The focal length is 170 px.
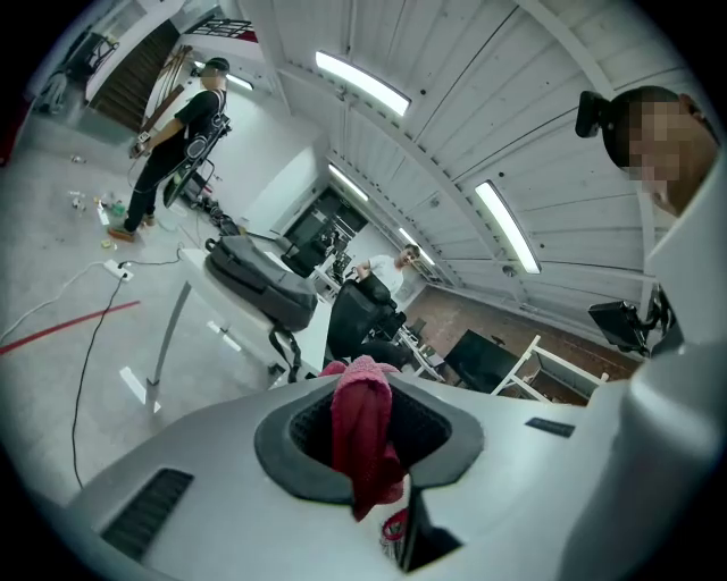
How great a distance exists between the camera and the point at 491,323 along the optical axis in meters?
2.909

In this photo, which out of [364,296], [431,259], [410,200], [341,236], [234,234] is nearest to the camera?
[364,296]

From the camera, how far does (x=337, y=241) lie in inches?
192.25

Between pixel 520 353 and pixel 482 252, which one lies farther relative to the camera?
pixel 482 252

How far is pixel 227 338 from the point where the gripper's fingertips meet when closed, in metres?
1.576

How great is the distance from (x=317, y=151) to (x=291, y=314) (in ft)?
14.289

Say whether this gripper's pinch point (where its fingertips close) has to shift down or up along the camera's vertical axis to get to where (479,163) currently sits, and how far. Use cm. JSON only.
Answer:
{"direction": "up", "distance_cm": 149.4}

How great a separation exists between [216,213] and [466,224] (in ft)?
14.965

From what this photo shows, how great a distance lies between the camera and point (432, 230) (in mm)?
3662

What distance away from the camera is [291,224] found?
5009 mm

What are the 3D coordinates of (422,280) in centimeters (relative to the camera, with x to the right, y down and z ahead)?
(176.1, -31.6, 512.6)

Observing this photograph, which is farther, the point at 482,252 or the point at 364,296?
the point at 482,252

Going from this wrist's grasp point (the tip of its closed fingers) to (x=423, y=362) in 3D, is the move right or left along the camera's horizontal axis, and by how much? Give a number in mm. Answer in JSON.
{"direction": "right", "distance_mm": 970}

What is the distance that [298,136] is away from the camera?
2746mm

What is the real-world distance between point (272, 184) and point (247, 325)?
371.5 centimetres

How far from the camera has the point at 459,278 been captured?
4420 mm

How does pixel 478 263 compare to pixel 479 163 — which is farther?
pixel 478 263

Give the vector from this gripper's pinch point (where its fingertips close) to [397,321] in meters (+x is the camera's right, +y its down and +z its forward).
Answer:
(0.640, 0.562, 3.270)

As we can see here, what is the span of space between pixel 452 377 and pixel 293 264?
3.433 metres

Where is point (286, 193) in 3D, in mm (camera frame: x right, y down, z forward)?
(-1916, -2413, 3694)

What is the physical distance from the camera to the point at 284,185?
131.83 inches

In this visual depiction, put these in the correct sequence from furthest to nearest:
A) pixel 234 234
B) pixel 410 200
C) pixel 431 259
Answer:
pixel 431 259 → pixel 410 200 → pixel 234 234

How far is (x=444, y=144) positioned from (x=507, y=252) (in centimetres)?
184.0

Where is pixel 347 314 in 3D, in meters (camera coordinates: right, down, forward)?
(-0.137, 0.186, 1.321)

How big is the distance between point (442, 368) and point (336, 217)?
4720 millimetres

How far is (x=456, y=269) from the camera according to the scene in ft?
13.959

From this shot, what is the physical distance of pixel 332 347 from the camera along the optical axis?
4.518 ft
